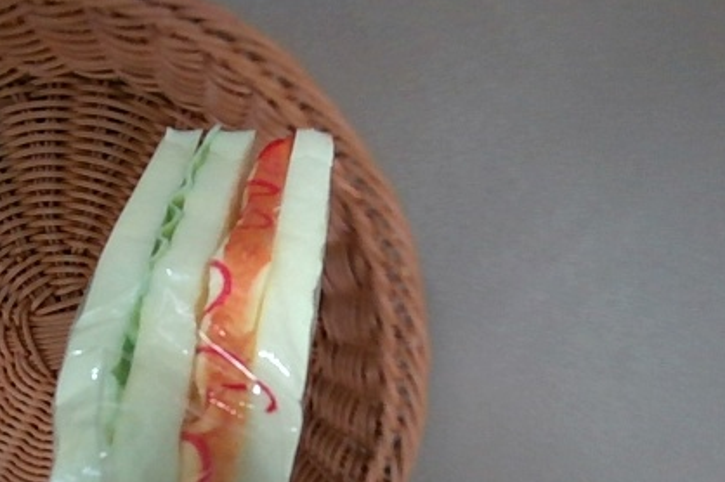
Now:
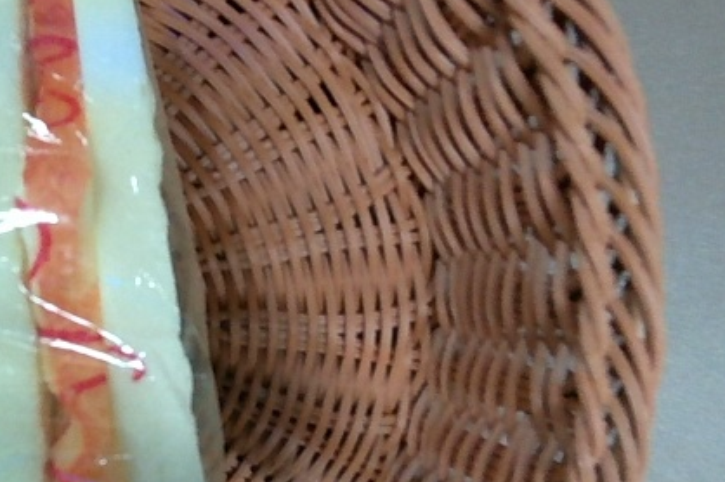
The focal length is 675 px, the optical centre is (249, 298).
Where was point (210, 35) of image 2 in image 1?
hidden
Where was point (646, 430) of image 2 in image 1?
[425, 401]
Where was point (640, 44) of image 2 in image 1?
[445, 161]
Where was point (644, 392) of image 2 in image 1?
[423, 380]
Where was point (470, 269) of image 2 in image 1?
[340, 308]
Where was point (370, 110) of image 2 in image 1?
hidden
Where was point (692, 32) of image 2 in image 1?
[475, 154]
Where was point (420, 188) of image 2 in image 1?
hidden
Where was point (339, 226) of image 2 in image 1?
hidden
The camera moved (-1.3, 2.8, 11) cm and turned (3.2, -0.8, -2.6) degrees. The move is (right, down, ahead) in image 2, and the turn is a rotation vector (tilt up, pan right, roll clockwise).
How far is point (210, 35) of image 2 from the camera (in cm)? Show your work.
Same point in image 1: hidden, so can't triangulate
Estimated depth: about 17.1 cm
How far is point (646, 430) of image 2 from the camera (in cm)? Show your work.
Same point in image 1: (425, 401)
Lens distortion: small
With the camera's turn undone = (425, 401) rotated by (-3.2, 0.8, 2.6) degrees = (431, 449)
Disparity in x = 431 - 646 = -215 px
Pixels from centre = 431 - 249 = 182 px
Depth = (focal length * move right - pixels from centre * move ahead) / disparity = (675 * (-1.3) - 182 * 11) / (-215) = (-877.5 - 2002) / (-215) = -2879.5 / (-215) = 13.4 cm
